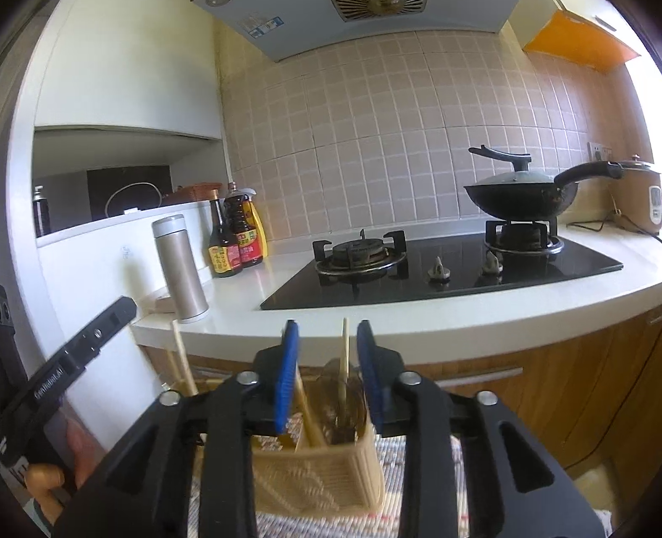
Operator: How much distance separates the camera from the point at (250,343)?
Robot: 14.2 inches
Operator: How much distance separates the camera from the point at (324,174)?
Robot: 33.6 inches
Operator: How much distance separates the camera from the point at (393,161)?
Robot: 30.9 inches
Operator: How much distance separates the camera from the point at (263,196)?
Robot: 36.6 inches
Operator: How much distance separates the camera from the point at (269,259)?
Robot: 35.3 inches
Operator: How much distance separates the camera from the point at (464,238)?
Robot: 26.3 inches
